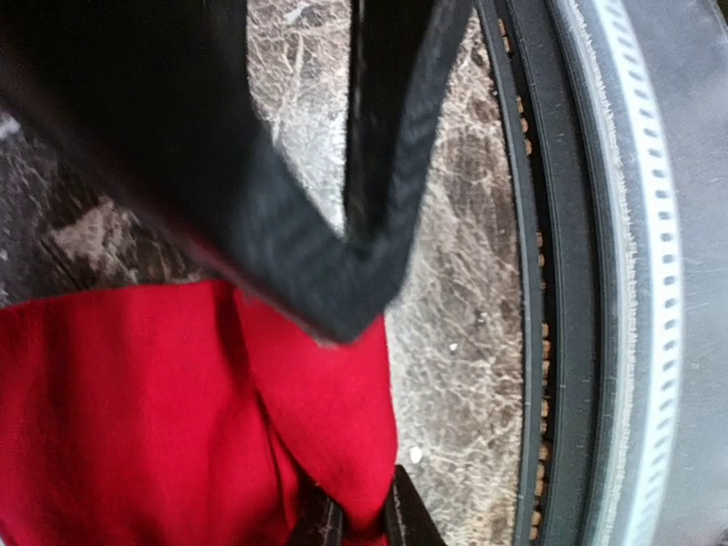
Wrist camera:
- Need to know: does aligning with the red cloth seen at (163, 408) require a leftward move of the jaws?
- yes
